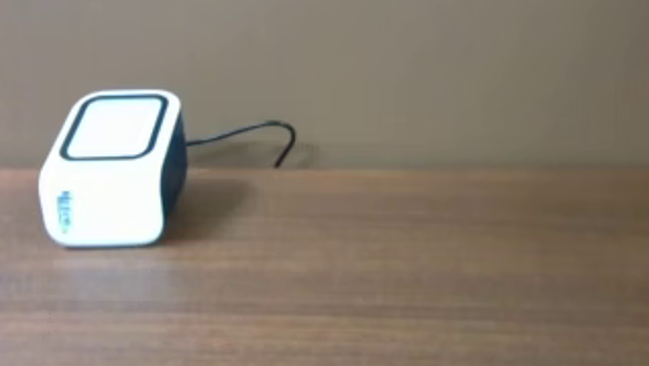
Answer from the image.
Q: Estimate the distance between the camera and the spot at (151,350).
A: Approx. 0.409 metres
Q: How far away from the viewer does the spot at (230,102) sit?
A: Approx. 0.641 metres
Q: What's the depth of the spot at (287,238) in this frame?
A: Approx. 0.518 metres
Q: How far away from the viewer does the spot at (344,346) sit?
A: Approx. 0.395 metres
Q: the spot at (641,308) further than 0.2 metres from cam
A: Yes
